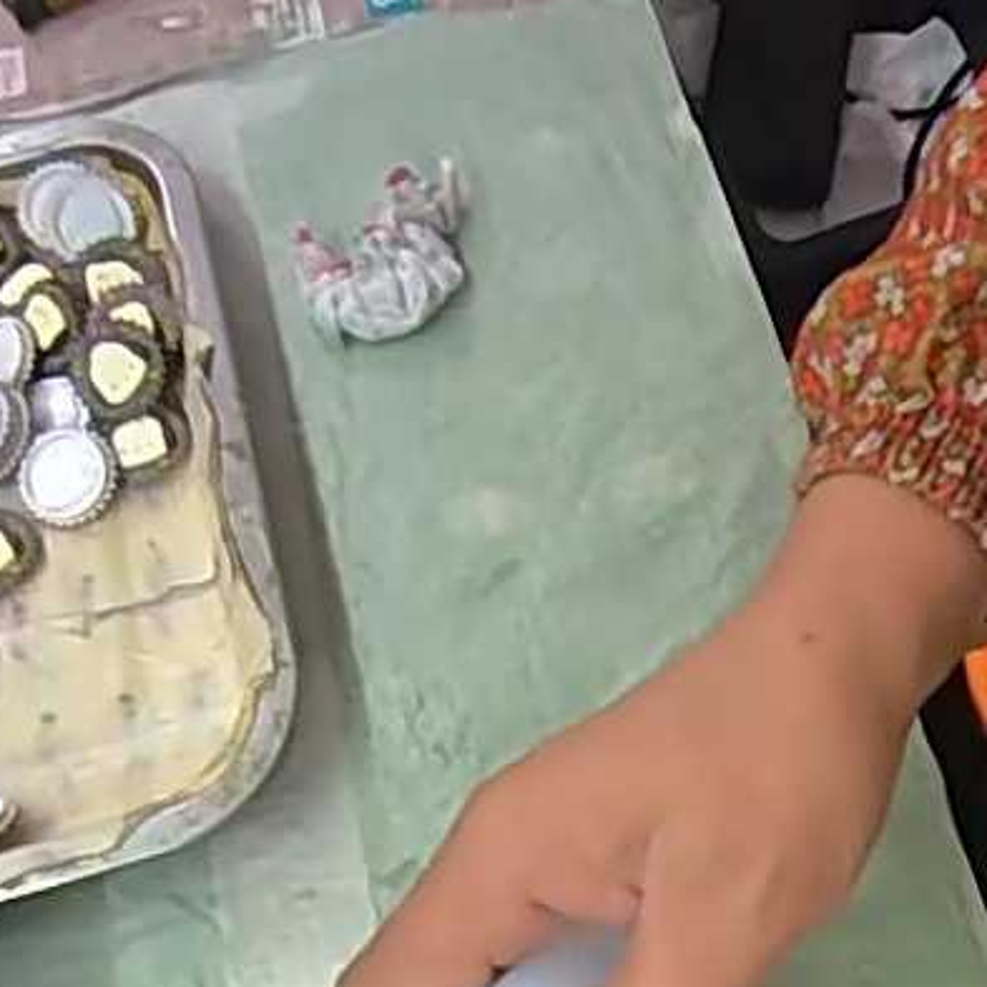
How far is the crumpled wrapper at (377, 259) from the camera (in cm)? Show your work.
Endpoints: (398, 165), (397, 341)
Physical size ≈ 5.2 cm
Size in the image = sqrt((398 - 397)^2 + (341 - 165)^2) = 176 px
Focal length ≈ 1470 px
Distance from the camera = focal length * physical size / size in the image = 1470 * 5.2 / 176 = 43.4 cm
